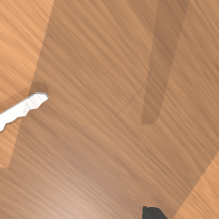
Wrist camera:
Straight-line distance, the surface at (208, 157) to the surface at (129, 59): 6 cm.
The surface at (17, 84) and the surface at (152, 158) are 7 cm apart.
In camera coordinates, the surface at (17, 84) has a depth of 10 cm.
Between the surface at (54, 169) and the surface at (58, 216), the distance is 3 cm.
